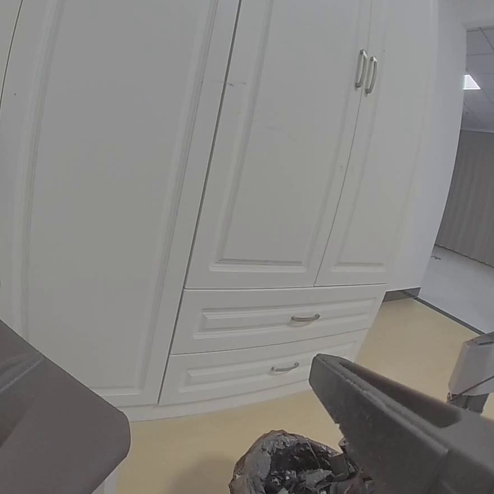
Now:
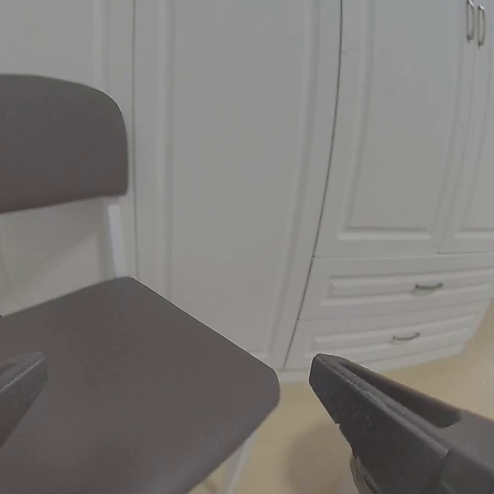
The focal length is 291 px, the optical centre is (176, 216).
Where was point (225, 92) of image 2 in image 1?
[99, 108]
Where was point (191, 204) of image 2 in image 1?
[52, 225]
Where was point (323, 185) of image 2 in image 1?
[195, 215]
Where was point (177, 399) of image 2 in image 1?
[7, 446]
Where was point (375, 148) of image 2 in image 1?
[250, 182]
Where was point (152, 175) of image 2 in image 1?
[12, 189]
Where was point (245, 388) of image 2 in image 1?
[88, 435]
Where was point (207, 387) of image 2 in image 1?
[44, 432]
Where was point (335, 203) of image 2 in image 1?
[206, 234]
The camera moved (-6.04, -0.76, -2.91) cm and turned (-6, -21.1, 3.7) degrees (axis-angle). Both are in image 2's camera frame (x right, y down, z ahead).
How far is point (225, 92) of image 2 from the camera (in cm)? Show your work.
In image 1: (99, 108)
Lens distortion: too large to triangulate
Depth by eye ≈ 51.8 cm
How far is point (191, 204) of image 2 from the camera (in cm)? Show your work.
In image 1: (52, 225)
Lens distortion: too large to triangulate
Depth by eye ≈ 59.6 cm
